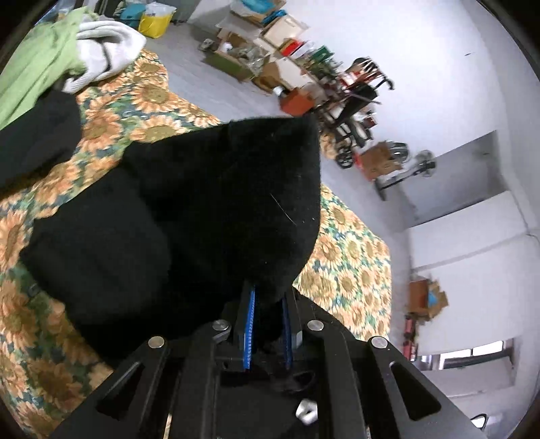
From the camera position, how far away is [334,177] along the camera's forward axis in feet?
5.78

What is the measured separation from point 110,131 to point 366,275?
1.632ft

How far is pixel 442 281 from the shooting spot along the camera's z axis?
217.8 centimetres

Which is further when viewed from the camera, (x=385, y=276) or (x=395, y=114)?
(x=395, y=114)

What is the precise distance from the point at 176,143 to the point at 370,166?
8.424 feet

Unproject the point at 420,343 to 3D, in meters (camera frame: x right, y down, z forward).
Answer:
(2.252, 1.647, 2.091)

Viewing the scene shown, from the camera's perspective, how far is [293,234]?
0.09m

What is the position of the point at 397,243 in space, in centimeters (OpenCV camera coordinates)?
(177.1, 16.5, 243.1)

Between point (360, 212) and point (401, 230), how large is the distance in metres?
1.44

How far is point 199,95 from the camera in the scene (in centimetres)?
105.0

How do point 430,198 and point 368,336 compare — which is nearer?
point 368,336

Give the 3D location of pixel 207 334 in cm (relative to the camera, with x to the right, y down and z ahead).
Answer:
(-2.0, 3.5, 6.2)

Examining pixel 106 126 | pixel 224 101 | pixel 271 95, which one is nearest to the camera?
pixel 106 126

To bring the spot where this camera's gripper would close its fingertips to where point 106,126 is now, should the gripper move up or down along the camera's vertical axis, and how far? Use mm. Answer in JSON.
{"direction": "up", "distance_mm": 157}

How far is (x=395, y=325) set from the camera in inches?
74.08

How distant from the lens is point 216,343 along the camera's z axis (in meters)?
0.06

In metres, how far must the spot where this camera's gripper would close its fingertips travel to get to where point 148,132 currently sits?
0.22

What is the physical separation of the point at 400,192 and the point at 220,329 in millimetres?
3649

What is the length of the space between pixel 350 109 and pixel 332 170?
0.59 m

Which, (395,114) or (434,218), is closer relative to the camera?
(395,114)

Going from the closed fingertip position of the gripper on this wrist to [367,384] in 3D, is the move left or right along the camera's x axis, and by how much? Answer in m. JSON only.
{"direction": "right", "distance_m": 0.031}

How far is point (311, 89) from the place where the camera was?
4.904 ft

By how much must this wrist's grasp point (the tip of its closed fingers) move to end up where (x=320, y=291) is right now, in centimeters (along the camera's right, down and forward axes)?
(8.1, 5.5, 16.5)

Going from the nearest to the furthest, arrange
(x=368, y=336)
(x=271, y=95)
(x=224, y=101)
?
(x=368, y=336) → (x=224, y=101) → (x=271, y=95)

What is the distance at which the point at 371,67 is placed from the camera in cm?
109.8

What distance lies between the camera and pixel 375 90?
3.848ft

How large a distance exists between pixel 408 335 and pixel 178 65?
367.1 centimetres
